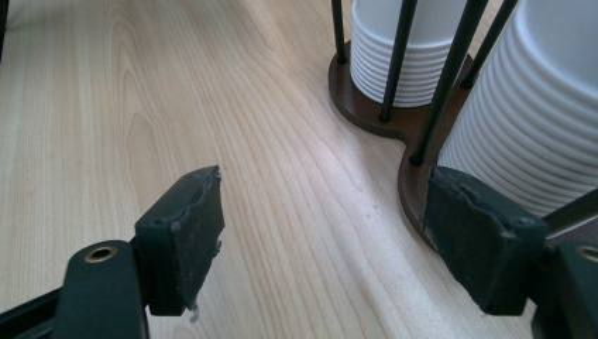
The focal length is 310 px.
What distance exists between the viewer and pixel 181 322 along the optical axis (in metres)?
0.169

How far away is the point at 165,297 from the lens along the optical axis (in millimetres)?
68

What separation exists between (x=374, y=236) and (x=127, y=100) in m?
0.233

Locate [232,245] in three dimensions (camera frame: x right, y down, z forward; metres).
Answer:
(-0.041, 0.047, 0.188)

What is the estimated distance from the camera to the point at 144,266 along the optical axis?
0.217 feet

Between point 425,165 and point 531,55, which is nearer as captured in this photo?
point 531,55

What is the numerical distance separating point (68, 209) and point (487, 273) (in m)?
0.253

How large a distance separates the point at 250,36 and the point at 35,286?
0.828ft

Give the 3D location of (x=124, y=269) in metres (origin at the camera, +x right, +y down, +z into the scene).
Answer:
(-0.034, 0.020, 0.060)

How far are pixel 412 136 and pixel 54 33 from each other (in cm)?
39.1

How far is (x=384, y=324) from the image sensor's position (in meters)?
0.156

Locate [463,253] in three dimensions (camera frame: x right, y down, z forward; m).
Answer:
(0.043, 0.022, 0.080)

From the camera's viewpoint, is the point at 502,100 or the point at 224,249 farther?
the point at 224,249

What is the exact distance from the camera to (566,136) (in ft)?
0.320

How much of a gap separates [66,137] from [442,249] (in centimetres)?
29.0

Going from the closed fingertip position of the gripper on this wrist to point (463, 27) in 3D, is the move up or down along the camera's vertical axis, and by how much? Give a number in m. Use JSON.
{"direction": "up", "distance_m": 0.059}

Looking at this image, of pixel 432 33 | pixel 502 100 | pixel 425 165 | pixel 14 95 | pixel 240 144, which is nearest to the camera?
pixel 502 100

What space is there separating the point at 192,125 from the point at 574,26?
225 millimetres

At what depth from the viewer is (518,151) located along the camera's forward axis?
0.115m

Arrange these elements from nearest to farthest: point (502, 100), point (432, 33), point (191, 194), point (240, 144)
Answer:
point (191, 194), point (502, 100), point (432, 33), point (240, 144)

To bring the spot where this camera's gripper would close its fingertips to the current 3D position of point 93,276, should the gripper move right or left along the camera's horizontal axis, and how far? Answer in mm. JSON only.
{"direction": "left", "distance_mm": 48}

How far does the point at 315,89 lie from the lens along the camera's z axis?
24.4 cm

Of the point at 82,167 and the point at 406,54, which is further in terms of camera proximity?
the point at 82,167

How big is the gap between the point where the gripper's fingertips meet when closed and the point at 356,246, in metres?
0.080

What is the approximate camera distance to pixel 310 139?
8.68 inches

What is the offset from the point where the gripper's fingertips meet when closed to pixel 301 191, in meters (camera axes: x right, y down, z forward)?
(-0.007, 0.008, 0.088)

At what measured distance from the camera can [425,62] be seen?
0.577 ft
